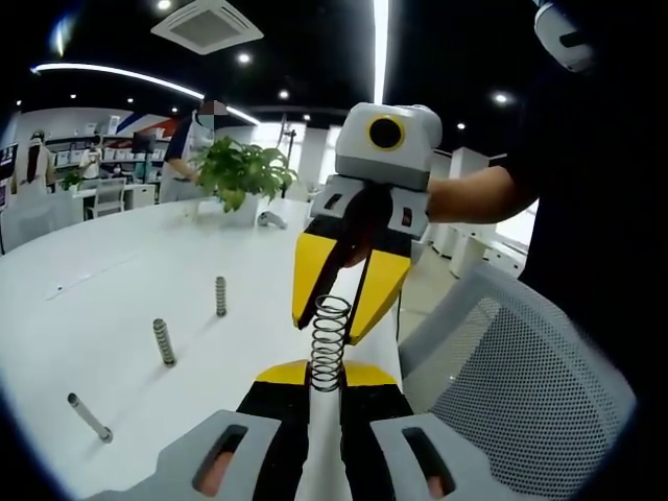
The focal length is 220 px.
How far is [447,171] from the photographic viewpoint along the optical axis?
493.0cm

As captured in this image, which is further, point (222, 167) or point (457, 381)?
point (222, 167)

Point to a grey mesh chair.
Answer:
(523, 397)

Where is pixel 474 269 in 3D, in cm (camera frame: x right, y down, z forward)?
(18.7, 1.3, 24.3)

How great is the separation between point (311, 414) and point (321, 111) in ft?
17.28

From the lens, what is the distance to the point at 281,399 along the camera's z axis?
0.07 m

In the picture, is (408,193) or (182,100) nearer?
(408,193)

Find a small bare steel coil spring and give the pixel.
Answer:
(329, 340)

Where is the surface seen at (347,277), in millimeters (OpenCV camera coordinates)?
(38, 39, 496)

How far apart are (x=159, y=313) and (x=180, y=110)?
5986mm

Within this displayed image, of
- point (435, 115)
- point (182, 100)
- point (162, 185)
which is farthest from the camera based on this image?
point (182, 100)

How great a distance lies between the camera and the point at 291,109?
13.693 feet

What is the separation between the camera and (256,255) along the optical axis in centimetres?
52.0

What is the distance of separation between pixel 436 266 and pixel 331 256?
4245 millimetres

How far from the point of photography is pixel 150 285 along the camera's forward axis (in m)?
0.29

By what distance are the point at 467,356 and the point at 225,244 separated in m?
0.58

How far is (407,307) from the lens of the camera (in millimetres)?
2213

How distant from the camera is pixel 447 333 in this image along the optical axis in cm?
24.9

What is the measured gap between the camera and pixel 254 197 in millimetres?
749
